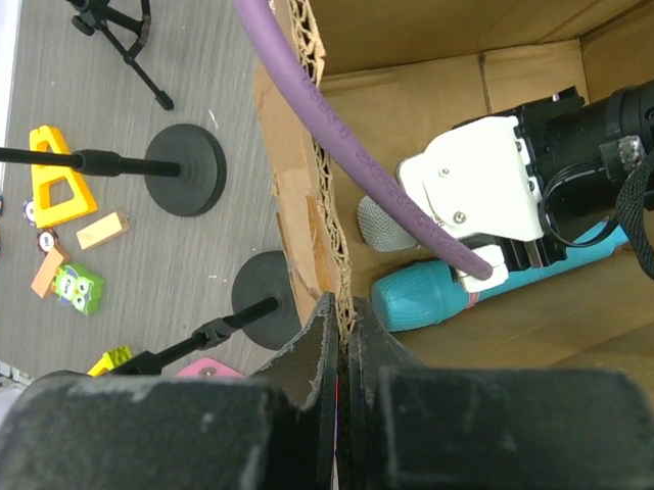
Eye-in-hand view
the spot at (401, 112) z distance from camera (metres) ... 0.317
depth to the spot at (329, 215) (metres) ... 0.117
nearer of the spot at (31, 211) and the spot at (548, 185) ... spot at (548, 185)
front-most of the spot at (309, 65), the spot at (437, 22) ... spot at (309, 65)
